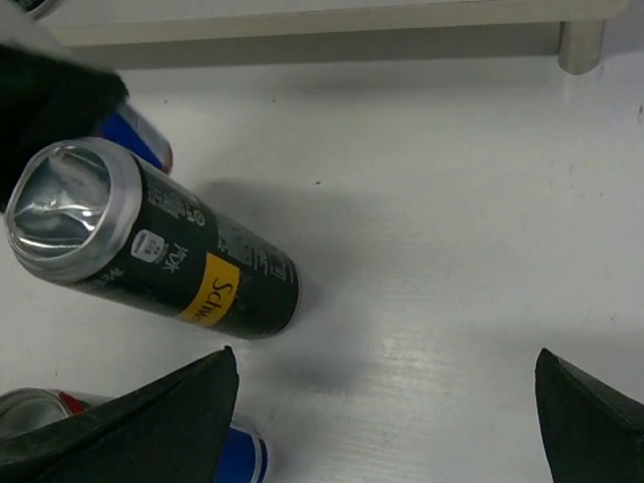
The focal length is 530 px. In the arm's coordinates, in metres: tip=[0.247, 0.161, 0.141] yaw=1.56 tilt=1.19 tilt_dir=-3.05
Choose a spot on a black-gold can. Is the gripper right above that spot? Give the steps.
Black-gold can: at (103, 225)
Where the gripper would land: (461, 411)
Offset right in the picture ≈ -0.099 m
Offset up in the picture ≈ 0.051 m
Picture right, in the arm's axes = (cos(yaw), sin(yaw)) = (cos(1.56), sin(1.56)) = (0.011, 1.000)
Picture up, in the arm's axes = (-sin(yaw), cos(yaw)) = (-1.000, 0.011)
Move = offset right · picture right + offset up · picture up = -0.099 · (0.011, 1.000) + 0.051 · (-1.000, 0.011) = (-0.052, -0.098) m
New position = tip + move = (0.247, 0.161) + (-0.052, -0.098) = (0.195, 0.063) m
Length of the move = √((-0.052)² + (-0.098)²) = 0.111 m
Lined up (within 0.02 m)? 0.111 ≥ 0.02, so no
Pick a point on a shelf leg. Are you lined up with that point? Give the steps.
Shelf leg: at (582, 37)
Where the gripper would land: (461, 411)
Offset right in the picture ≈ 0.077 m
Offset up in the picture ≈ 0.196 m
Picture right, in the arm's axes = (cos(yaw), sin(yaw)) = (cos(1.56), sin(1.56)) = (0.011, 1.000)
Picture up, in the arm's axes = (-sin(yaw), cos(yaw)) = (-1.000, 0.011)
Move = offset right · picture right + offset up · picture up = 0.077 · (0.011, 1.000) + 0.196 · (-1.000, 0.011) = (-0.195, 0.079) m
New position = tip + move = (0.247, 0.161) + (-0.195, 0.079) = (0.052, 0.240) m
Length of the move = √((-0.195)² + 0.079²) = 0.210 m
Lined up (within 0.02 m)? 0.210 ≥ 0.02, so no
